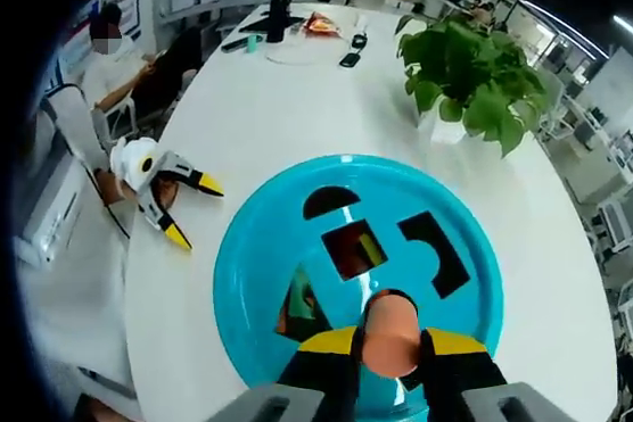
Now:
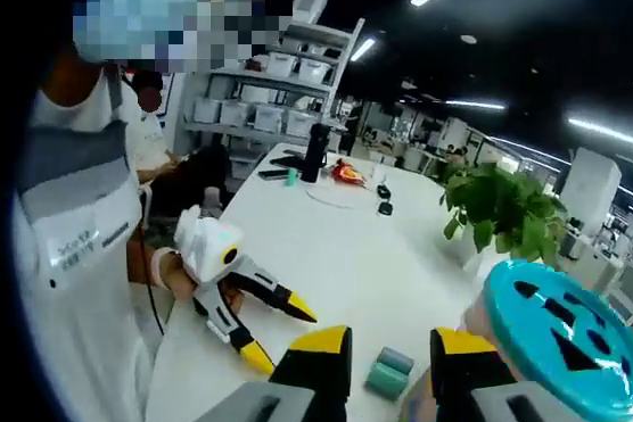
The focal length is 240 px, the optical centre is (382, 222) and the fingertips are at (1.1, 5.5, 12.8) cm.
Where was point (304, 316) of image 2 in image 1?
[213, 192]
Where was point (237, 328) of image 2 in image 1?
[162, 216]
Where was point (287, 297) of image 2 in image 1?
[198, 179]
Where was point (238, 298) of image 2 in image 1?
[173, 188]
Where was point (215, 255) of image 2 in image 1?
[135, 169]
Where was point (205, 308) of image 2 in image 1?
[143, 208]
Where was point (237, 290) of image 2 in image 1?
[172, 181]
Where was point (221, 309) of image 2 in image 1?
[152, 205]
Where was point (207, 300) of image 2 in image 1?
[144, 201]
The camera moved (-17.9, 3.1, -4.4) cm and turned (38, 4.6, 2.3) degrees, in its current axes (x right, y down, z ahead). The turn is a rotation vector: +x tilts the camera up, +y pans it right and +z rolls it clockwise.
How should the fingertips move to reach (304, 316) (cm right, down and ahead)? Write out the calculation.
Same point in image 1: (213, 192)
Lens distortion: too large to triangulate
Depth ≈ 28.9 cm
Right of the camera ≈ -10.4 cm
Down from the camera ≈ 12.6 cm
Offset = (right, down, depth) − fingertips = (-10.4, 12.6, 28.9) − (1.1, 5.5, 12.8) = (-11.5, 7.1, 16.1) cm
Is that point where the fingertips would close? no
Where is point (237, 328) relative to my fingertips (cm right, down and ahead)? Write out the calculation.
Same point in image 1: (162, 216)
Lens distortion: too large to triangulate
Depth ≈ 20.9 cm
Right of the camera ≈ -16.0 cm
Down from the camera ≈ 11.7 cm
Offset = (right, down, depth) − fingertips = (-16.0, 11.7, 20.9) − (1.1, 5.5, 12.8) = (-17.1, 6.2, 8.1) cm
Is that point where the fingertips would close? no
